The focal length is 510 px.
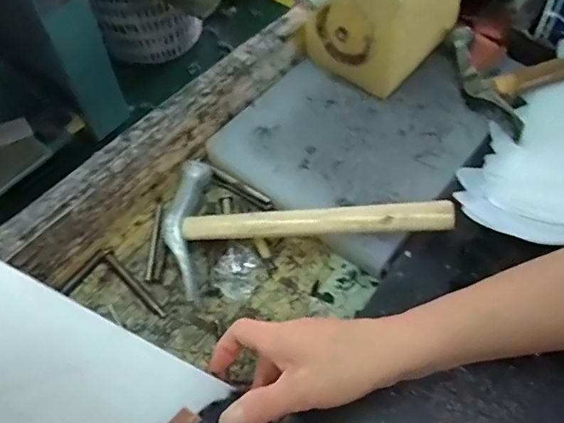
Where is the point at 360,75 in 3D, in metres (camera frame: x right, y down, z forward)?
(0.077, -0.133, 0.507)

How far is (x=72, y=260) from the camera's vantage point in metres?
0.431

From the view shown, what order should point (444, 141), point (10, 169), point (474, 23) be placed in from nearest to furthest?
point (444, 141) < point (474, 23) < point (10, 169)

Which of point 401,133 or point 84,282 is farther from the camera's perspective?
point 401,133

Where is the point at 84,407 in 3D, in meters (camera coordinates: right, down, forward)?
(-0.121, 0.120, 0.314)

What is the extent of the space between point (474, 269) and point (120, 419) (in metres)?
0.285

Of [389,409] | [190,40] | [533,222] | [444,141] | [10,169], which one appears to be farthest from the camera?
[190,40]

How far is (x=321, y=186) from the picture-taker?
45.8 cm

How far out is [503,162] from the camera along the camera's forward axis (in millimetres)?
454

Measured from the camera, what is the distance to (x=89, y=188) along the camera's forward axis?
0.409 m

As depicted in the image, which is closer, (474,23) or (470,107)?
(470,107)

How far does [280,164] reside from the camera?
47.1 cm

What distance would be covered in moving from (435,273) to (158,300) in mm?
231

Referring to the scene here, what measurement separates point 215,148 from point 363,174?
140mm

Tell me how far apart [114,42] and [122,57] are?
0.208 ft

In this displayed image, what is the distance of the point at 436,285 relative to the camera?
40.5 centimetres

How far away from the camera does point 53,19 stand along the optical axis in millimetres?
1101

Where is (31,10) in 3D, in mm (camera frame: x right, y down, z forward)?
(-491, -395, 1073)

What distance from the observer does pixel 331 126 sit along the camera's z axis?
1.617ft

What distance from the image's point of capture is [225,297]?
43.0 cm

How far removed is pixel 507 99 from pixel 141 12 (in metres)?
1.211

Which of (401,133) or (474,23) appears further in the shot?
(474,23)

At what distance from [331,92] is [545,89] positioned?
208 mm
